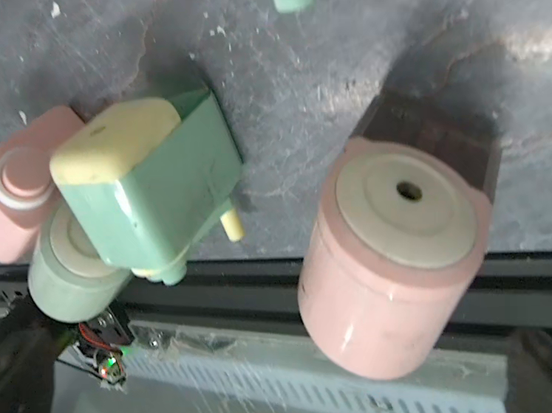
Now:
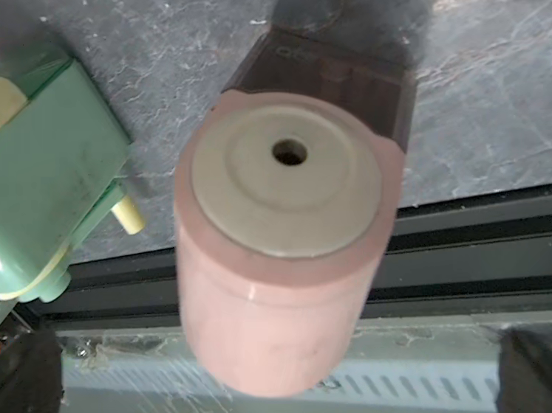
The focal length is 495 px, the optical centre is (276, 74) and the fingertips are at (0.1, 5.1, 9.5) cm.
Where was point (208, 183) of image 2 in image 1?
[350, 202]
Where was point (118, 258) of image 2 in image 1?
[208, 262]
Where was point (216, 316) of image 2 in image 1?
[345, 302]
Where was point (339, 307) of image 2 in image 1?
[438, 311]
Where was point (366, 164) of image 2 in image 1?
[465, 208]
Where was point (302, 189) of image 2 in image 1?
[419, 219]
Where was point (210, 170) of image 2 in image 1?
[351, 193]
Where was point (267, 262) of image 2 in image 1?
[392, 266]
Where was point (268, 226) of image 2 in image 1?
[393, 241]
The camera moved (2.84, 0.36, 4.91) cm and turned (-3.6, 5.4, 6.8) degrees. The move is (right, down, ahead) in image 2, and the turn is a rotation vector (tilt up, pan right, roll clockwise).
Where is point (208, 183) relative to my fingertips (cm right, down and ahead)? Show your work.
In image 1: (350, 202)
Lens distortion: small
Without the rotation = (350, 202) rotated by (3.6, -5.4, -6.8) degrees = (315, 162)
Parallax in x = 315 − 208 = 107 px
Pixels from centre = 315 − 276 = 39 px
Depth = (focal length × move right − pixels from centre × move ahead) / parallax = (495 × 2.84 − 39 × 4.91) / 107 = (1405.8 − 191.49) / 107 = 1214.31 / 107 = 11.3 cm
Right of the camera ≈ -1.6 cm
Down from the camera ≈ 2.3 cm
From the fingertips = (right, down, depth) − fingertips = (-1.6, 2.3, 11.3) − (0.1, 5.1, 9.5) = (-1.7, -2.8, 1.8) cm
Between the fingers? no
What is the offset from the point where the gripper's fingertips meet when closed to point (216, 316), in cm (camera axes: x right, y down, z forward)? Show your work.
In image 1: (345, 302)
Lens distortion: small
Without the rotation = (345, 302) rotated by (3.6, -5.4, -6.8) degrees = (321, 257)
Parallax in x = 321 − 216 = 105 px
Pixels from centre = 321 − 276 = 45 px
Depth = (focal length × move right − pixels from centre × move ahead) / parallax = (495 × 2.84 − 45 × 4.91) / 105 = (1405.8 − 220.95) / 105 = 1184.85 / 105 = 11.3 cm
Right of the camera ≈ -1.4 cm
Down from the camera ≈ 5.2 cm
From the fingertips = (right, down, depth) − fingertips = (-1.4, 5.2, 11.3) − (0.1, 5.1, 9.5) = (-1.5, 0.1, 1.8) cm
Between the fingers? no
